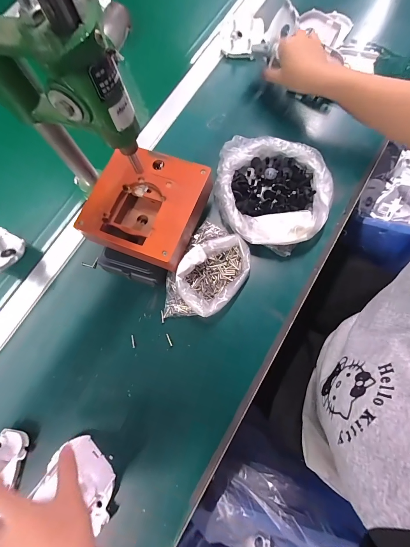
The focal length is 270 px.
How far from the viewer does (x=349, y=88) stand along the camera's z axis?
15.10 inches

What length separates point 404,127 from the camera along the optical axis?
371 mm

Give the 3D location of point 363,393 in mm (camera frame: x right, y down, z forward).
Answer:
(143, 108, 243)

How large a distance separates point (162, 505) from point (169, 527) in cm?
2.3

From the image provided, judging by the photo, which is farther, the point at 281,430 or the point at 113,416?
the point at 281,430

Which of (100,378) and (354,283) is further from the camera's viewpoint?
(354,283)

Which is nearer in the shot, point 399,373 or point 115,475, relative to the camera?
point 399,373

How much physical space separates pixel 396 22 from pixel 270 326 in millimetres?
683

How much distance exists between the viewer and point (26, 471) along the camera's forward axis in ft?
1.159

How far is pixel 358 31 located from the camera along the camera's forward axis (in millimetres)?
676

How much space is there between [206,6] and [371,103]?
2.281 ft

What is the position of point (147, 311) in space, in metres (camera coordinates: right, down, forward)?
(-0.085, 0.056, 0.403)

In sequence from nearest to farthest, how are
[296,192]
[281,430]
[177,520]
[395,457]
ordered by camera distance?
1. [395,457]
2. [177,520]
3. [296,192]
4. [281,430]

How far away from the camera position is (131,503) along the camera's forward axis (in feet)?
1.096

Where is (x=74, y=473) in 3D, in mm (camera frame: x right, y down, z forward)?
(-135, 207, 280)

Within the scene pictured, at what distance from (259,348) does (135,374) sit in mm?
176

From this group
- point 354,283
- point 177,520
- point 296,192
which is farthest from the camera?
point 354,283

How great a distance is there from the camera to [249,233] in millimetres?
390

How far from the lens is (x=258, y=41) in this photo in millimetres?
534

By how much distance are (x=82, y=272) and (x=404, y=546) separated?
444 mm

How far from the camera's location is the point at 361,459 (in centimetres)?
21.2

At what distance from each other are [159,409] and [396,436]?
273mm

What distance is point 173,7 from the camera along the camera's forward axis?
30.40 inches
